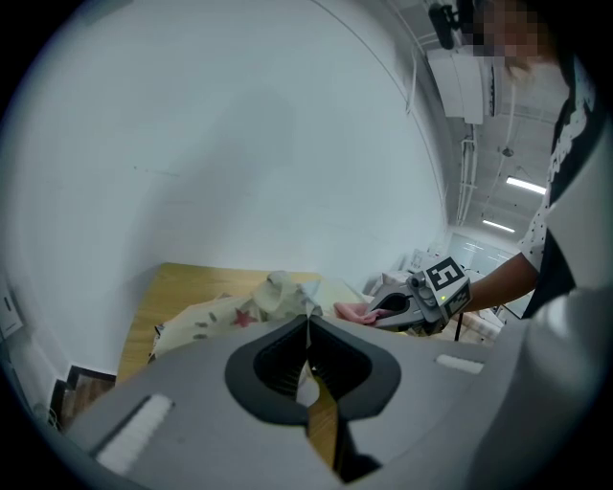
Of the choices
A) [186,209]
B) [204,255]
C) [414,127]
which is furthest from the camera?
[414,127]

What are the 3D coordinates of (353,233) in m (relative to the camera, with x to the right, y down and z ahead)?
(0.258, -0.054, 0.751)

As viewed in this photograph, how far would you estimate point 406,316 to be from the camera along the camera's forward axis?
0.20 metres

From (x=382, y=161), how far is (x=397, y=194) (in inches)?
12.96

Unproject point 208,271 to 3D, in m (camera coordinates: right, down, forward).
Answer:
(-0.290, 0.081, 0.379)

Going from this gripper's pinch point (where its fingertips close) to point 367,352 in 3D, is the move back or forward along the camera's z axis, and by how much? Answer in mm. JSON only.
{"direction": "back", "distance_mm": 55}

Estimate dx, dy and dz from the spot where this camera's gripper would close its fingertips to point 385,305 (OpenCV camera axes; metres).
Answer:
(0.147, 0.067, 0.137)

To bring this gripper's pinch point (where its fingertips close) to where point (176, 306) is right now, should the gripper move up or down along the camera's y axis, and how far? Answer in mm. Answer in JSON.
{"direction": "down", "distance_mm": 72}

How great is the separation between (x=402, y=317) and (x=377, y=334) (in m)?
0.19

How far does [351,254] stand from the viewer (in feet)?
2.62

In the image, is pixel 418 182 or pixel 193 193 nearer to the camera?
pixel 193 193

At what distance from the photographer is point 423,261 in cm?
123.5

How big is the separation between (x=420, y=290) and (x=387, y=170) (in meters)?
0.83

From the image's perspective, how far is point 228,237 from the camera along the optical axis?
415 mm

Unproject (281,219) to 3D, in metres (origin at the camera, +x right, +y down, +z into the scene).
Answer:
(-0.086, -0.086, 0.497)

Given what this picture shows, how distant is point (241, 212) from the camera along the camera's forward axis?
1.362 ft

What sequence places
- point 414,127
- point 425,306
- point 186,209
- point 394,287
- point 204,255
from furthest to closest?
point 414,127 > point 204,255 > point 186,209 > point 394,287 > point 425,306

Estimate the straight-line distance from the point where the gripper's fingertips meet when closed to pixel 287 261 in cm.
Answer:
46.6

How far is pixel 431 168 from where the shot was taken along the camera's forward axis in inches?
51.27

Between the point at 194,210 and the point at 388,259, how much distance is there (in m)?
1.33

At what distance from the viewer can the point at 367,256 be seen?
91.2cm

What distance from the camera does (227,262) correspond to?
435 millimetres

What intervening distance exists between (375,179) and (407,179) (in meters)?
0.51

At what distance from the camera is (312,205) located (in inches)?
21.65

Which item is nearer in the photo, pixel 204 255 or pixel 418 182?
pixel 204 255

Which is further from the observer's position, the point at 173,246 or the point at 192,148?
the point at 173,246

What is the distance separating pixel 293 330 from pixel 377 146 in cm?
91.7
